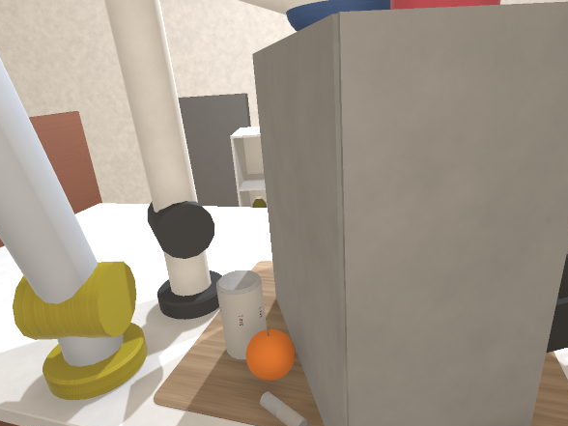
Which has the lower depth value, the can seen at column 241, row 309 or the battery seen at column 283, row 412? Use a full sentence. From the camera's viewpoint, the closer of the can seen at column 241, row 309 and the battery seen at column 283, row 412 is the battery.
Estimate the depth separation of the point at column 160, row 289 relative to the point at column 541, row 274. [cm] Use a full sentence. The extra depth of the point at column 160, row 289 over the point at column 541, row 274 is 36.9 cm.
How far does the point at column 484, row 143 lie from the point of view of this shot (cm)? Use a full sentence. In camera coordinates, the point at column 484, row 143 has a depth of 28.9 cm.
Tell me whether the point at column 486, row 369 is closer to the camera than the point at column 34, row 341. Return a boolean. True
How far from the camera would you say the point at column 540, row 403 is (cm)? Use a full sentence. The z-distance from the camera to the point at column 540, row 403 is 45.3 cm.
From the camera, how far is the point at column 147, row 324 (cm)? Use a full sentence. The point at column 147, row 324 is at a depth of 67.3 cm.
